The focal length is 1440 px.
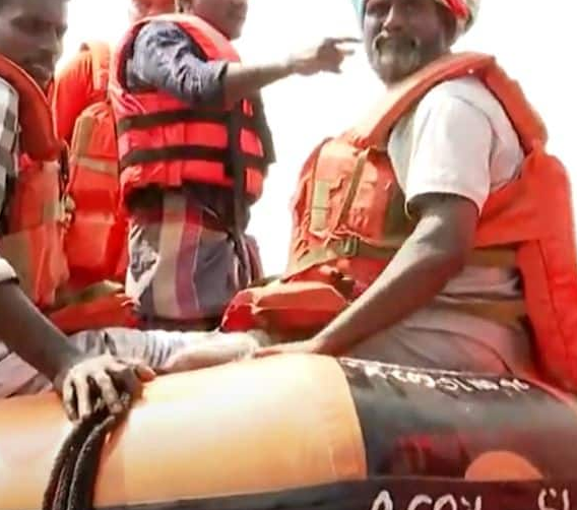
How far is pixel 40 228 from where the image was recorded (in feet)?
9.32

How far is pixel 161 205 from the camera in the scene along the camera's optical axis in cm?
409

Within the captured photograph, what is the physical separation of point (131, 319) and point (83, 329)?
0.58 meters

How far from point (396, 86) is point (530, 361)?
64 cm

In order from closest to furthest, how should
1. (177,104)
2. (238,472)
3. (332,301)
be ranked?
1. (238,472)
2. (332,301)
3. (177,104)

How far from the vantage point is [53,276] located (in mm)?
2909

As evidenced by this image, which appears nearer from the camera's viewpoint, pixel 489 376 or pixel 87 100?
pixel 489 376

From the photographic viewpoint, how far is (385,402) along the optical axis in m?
2.43

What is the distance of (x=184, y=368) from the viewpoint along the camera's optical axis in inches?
111

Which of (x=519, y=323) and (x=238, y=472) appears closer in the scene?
(x=238, y=472)

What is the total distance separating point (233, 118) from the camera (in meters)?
4.09

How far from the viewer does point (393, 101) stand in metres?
2.93

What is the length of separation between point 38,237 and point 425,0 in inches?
37.8

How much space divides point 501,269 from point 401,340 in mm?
256

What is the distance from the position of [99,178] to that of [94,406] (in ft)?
6.24

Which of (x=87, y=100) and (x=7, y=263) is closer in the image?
(x=7, y=263)

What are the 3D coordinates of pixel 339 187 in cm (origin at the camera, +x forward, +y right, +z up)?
(296, 11, 14)

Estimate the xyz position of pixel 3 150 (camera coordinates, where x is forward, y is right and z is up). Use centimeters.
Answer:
(273, -54, 20)

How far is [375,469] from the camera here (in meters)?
2.35

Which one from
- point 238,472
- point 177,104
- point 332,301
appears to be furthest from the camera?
point 177,104

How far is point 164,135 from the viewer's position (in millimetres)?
4062

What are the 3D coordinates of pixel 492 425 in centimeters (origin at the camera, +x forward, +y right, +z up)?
(250, 35, -29)

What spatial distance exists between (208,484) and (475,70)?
1.11m
